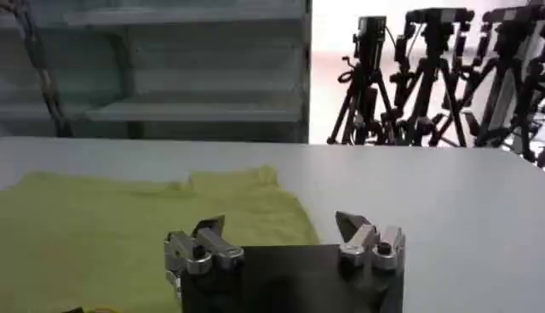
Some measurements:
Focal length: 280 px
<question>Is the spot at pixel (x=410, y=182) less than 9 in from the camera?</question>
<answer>No</answer>
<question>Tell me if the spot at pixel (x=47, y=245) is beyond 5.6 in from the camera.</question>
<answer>Yes</answer>
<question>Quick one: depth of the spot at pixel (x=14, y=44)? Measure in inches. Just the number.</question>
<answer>55.1</answer>
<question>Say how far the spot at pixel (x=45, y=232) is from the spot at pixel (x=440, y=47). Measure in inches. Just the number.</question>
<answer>51.9</answer>
